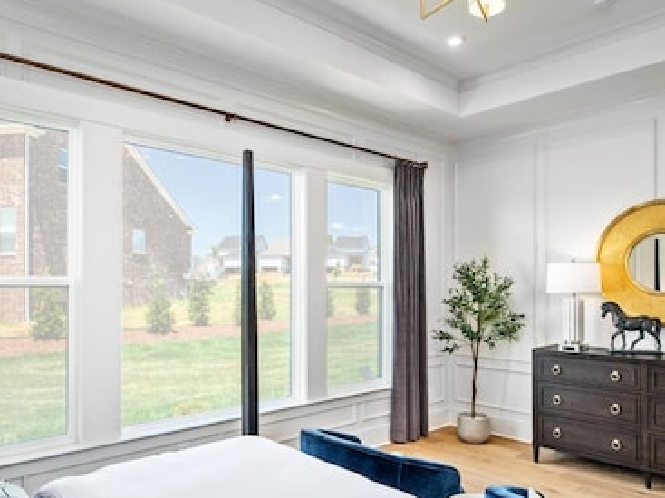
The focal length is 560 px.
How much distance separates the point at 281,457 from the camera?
2.10 m

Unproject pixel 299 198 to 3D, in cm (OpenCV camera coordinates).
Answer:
(-24, -37, 418)

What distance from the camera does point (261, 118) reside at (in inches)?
152

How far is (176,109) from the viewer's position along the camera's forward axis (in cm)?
344

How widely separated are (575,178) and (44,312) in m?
3.92

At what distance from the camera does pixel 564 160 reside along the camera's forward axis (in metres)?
4.59

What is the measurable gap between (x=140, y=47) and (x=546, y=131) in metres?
3.22

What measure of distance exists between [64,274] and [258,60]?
5.57 feet

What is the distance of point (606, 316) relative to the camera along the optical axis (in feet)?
13.8

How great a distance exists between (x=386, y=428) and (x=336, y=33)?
3082mm

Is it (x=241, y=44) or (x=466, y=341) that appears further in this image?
(x=466, y=341)

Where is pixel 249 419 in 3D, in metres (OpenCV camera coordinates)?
(-0.43, 0.89, 2.85)

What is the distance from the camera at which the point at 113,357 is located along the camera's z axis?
3072 millimetres

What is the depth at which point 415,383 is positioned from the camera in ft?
15.3

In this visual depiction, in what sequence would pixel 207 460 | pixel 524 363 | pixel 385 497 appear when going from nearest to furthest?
pixel 385 497
pixel 207 460
pixel 524 363

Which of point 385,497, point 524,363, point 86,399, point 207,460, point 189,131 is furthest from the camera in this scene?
point 524,363

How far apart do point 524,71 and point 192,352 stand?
3.12 meters

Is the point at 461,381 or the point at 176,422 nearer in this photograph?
the point at 176,422

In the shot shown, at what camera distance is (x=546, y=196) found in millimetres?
4676

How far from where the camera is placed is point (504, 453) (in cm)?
430

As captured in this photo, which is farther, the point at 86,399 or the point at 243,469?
the point at 86,399

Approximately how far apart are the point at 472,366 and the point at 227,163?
294 centimetres

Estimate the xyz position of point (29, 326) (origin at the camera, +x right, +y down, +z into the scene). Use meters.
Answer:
(-1.57, 0.41, 2.89)
